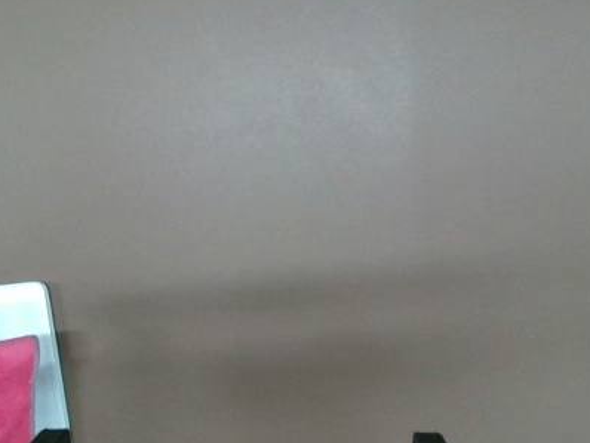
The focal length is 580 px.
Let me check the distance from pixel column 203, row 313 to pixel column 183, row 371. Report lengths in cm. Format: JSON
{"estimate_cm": 6.0}
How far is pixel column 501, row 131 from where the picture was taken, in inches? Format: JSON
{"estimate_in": 20.5}
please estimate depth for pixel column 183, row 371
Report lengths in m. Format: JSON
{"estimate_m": 0.546}
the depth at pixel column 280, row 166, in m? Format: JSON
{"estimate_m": 0.528}
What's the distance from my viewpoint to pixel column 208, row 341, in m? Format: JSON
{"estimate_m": 0.544}
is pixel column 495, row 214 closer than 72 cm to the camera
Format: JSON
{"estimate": true}
